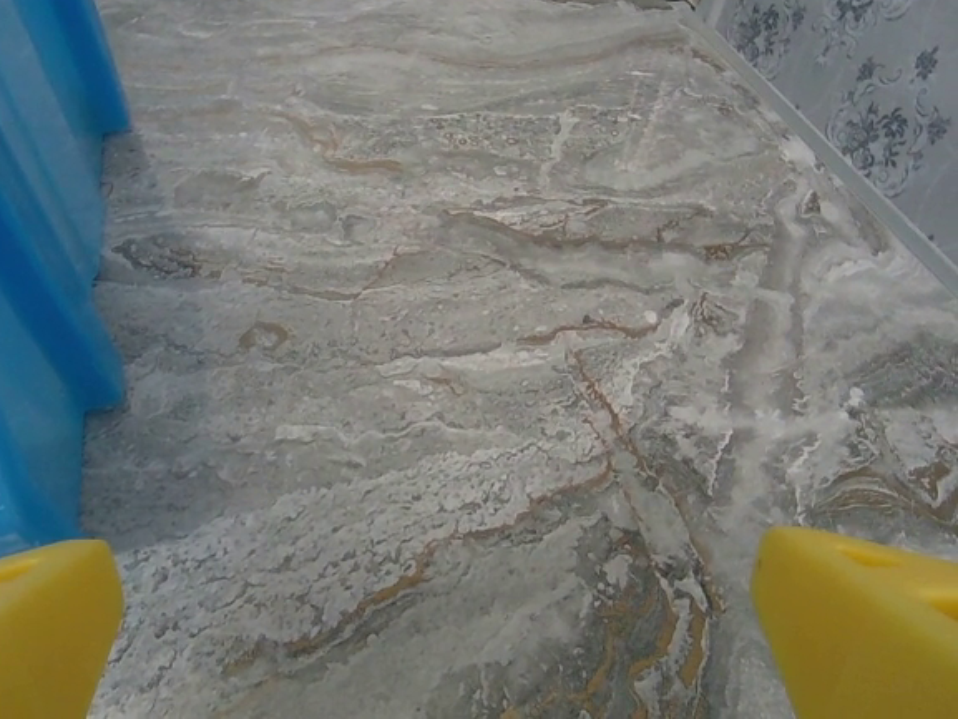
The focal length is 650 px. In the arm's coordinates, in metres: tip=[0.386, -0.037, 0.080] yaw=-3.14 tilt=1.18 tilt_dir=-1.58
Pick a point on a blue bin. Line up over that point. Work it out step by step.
Blue bin: at (7, 87)
Going straight down, the gripper lands at: (428, 681)
Error right in the image ≈ -0.103 m
Error up in the image ≈ 0.111 m
Image right, in the arm's axes = (cos(yaw), sin(yaw)) = (cos(-3.14), sin(-3.14)) = (-1.000, -0.002)
Image up, in the arm's axes = (-sin(yaw), cos(yaw)) = (0.002, -1.000)
Move = error right × image right + error up × image up = -0.103 × (-1.000, -0.002) + 0.111 × (0.002, -1.000) = (0.103, -0.111) m
Target = tip + move = (0.386, -0.037) + (0.103, -0.111) = (0.489, -0.148) m
Distance to move = √(0.103² + (-0.111)²) = 0.151 m
Lined up already (within 0.02 m)? 0.151 ≥ 0.02, so no
